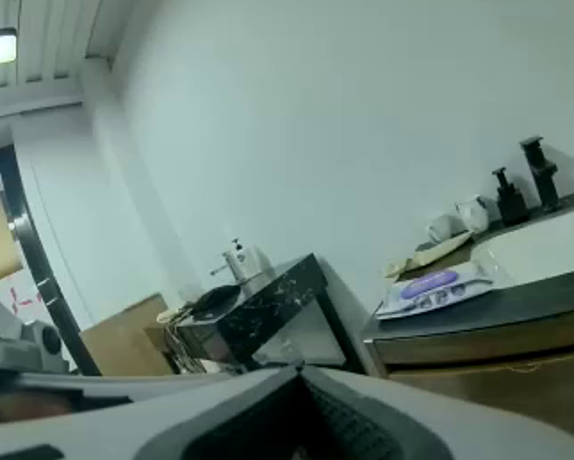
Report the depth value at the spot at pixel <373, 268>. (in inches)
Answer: 38.8 in
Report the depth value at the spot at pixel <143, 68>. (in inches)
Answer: 62.4 in
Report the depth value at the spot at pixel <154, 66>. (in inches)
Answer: 59.1 in
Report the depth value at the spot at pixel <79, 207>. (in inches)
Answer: 67.5 in
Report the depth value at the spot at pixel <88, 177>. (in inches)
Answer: 71.3 in
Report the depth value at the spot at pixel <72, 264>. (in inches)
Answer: 62.1 in
